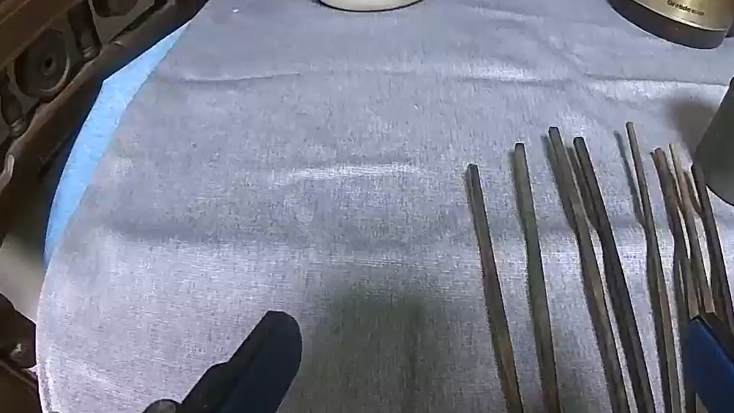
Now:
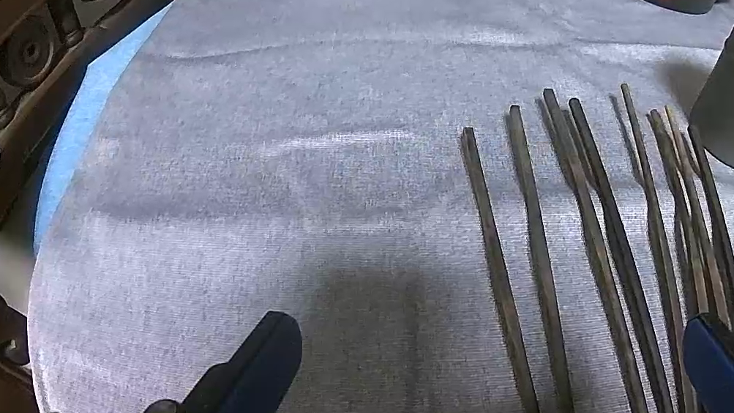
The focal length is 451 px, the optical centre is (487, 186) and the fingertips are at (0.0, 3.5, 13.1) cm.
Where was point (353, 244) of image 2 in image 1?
[356, 274]
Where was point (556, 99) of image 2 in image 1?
[561, 137]
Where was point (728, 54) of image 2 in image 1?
[733, 93]
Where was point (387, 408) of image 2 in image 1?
out of view
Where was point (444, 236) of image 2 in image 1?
[445, 270]
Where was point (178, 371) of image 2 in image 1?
[183, 387]
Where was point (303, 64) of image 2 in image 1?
[314, 92]
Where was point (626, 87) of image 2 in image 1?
[631, 125]
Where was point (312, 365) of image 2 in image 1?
[314, 386]
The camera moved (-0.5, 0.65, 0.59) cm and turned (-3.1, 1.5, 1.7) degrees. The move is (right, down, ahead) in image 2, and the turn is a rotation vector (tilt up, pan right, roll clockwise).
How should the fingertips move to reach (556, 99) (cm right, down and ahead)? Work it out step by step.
In image 1: (561, 137)
Lens distortion: too large to triangulate
Depth ≈ 28.5 cm
Right of the camera ≈ 4.5 cm
Down from the camera ≈ -5.7 cm
From the fingertips = (right, down, depth) - fingertips = (4.5, -5.7, 28.5) - (0.0, 3.5, 13.1) = (4.5, -9.2, 15.4) cm
Is that point where the fingertips would close? no
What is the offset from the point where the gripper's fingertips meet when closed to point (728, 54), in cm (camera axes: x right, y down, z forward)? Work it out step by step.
In image 1: (733, 93)
Lens distortion: too large to triangulate
Depth ≈ 25.2 cm
Right of the camera ≈ 15.6 cm
Down from the camera ≈ -8.5 cm
From the fingertips = (right, down, depth) - fingertips = (15.6, -8.5, 25.2) - (0.0, 3.5, 13.1) = (15.6, -12.0, 12.1) cm
Is that point where the fingertips would close? no
